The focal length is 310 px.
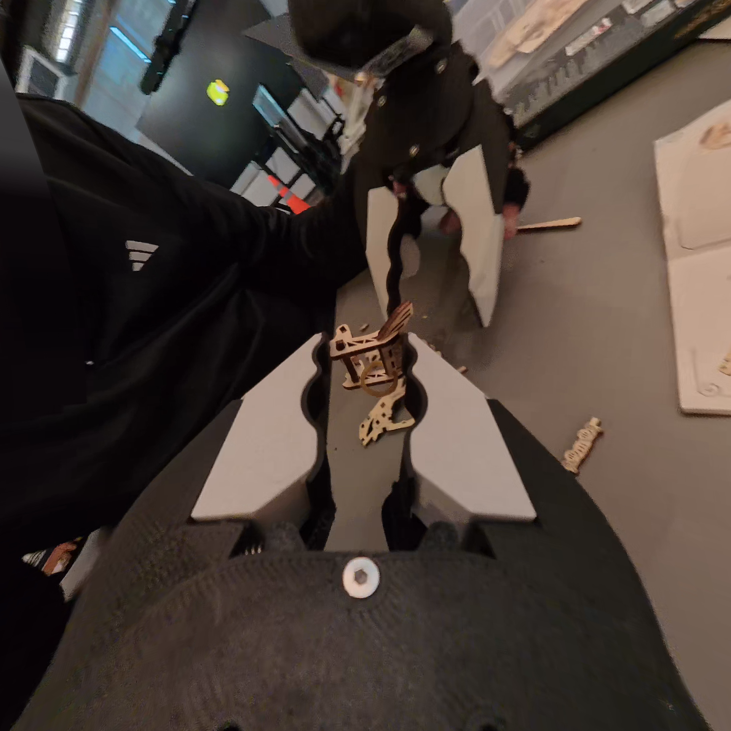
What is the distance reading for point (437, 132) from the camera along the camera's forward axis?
0.599 ft

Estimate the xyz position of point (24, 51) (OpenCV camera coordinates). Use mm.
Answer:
(-3448, -3175, 3098)

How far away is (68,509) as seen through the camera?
241 mm

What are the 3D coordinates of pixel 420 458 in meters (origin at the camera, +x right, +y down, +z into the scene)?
(0.013, 0.023, 0.075)

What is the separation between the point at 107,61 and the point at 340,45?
5.731m

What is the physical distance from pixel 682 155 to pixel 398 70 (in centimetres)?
17.0

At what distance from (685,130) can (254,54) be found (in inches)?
152.81

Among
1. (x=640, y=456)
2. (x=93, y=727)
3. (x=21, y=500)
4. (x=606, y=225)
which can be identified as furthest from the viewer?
(x=21, y=500)

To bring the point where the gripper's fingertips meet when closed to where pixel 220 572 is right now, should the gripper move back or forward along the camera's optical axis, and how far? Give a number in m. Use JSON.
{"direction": "back", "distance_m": 0.103}

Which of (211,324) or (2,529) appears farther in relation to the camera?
(211,324)

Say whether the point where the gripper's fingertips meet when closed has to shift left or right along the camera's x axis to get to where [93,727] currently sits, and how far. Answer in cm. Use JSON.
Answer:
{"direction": "left", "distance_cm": 3.2}

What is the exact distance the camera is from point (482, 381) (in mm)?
208

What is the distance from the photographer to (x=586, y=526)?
61 millimetres

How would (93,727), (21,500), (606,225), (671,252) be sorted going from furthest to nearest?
(21,500) > (606,225) > (671,252) > (93,727)

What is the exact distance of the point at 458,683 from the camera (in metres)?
0.039

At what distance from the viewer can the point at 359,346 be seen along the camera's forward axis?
0.469ft

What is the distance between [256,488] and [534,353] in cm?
18.4

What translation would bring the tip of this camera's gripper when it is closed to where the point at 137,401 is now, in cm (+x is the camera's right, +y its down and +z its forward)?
(-19.9, 4.6, 11.4)

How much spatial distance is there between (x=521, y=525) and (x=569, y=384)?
0.136 m

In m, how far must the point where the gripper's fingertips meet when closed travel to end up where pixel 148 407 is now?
0.233

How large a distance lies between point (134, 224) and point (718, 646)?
1.482 ft

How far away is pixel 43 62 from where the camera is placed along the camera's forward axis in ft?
10.247

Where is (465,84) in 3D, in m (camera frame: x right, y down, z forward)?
(0.055, -0.156, 0.170)

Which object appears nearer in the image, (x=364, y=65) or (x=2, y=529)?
(x=364, y=65)

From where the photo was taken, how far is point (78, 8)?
299.2 centimetres

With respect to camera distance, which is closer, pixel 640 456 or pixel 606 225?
pixel 640 456

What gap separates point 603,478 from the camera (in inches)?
5.44
